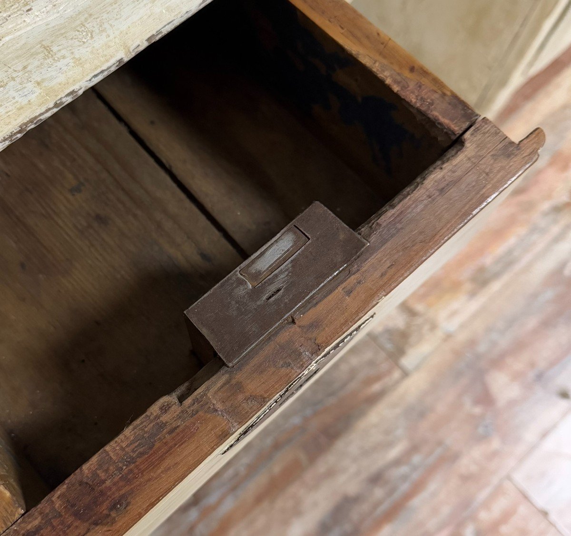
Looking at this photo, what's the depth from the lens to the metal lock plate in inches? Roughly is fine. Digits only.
16
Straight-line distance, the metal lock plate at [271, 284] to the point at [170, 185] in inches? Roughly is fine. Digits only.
7
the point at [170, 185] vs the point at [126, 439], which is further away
point at [170, 185]
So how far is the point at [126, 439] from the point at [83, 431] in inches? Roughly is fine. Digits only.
4
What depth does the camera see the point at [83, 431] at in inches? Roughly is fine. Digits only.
19
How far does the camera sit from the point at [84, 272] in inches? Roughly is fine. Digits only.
20
